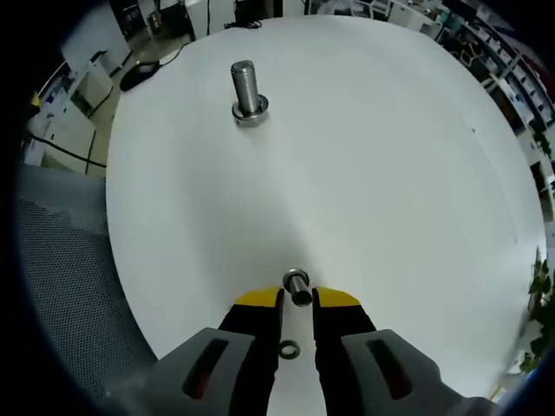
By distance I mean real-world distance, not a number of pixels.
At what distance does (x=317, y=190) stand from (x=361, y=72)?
8.29 inches

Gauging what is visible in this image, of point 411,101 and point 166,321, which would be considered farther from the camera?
point 411,101

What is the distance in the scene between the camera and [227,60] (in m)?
0.208

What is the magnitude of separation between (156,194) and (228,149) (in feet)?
0.293

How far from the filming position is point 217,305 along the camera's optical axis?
127 mm

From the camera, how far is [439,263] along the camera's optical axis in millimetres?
139

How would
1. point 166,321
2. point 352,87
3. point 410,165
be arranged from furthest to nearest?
point 352,87, point 410,165, point 166,321

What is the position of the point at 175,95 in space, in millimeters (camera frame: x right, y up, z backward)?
(-166, 160, -188)

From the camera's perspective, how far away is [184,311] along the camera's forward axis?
0.123 m

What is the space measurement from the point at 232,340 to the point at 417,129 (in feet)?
0.883

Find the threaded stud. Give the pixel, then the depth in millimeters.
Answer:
[247,90], 131 millimeters

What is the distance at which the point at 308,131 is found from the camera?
0.170m

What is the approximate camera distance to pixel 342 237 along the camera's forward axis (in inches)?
5.68

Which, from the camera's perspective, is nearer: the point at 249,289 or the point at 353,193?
the point at 249,289

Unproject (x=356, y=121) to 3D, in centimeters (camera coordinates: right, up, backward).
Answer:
(7.2, 9.3, -17.6)

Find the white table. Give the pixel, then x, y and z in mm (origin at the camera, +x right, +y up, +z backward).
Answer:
[390, 165], at (101, 43, -163)

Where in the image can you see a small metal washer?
(282, 352)

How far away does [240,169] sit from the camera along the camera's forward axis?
0.158m

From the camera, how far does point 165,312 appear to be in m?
0.121

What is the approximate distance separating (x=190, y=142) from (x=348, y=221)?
176 millimetres
